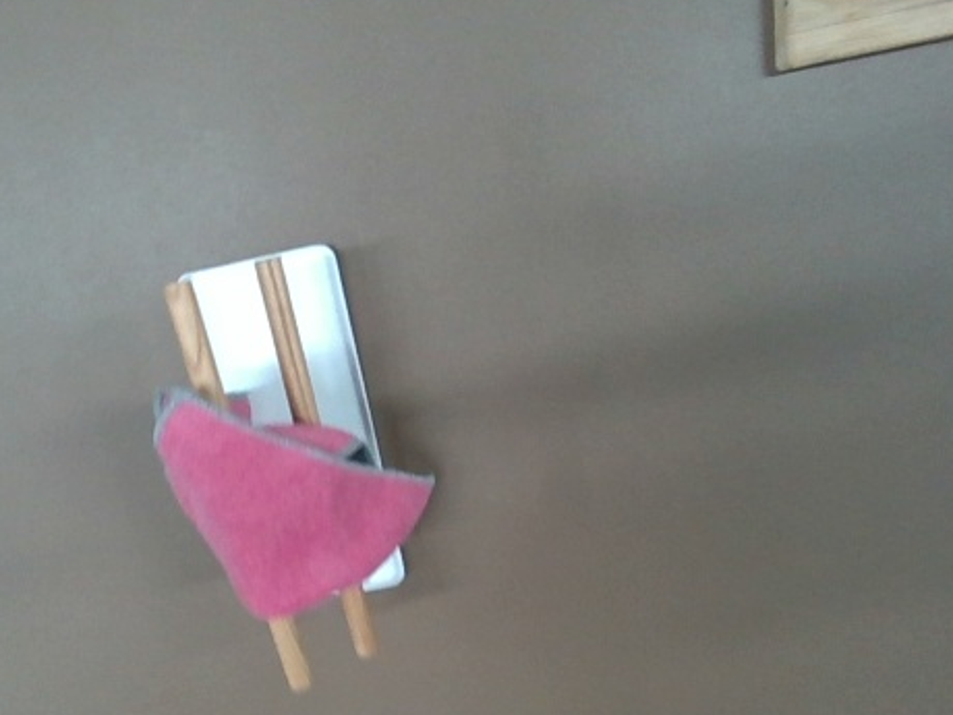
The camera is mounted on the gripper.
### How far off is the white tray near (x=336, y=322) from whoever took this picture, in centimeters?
It's roughly 52.5 cm from the lens.

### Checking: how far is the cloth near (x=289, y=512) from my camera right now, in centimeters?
Its depth is about 42.5 cm.

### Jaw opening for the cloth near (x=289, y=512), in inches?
3.6 in or so.

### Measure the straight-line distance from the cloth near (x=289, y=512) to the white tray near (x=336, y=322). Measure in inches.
Roughly 6.2 in.

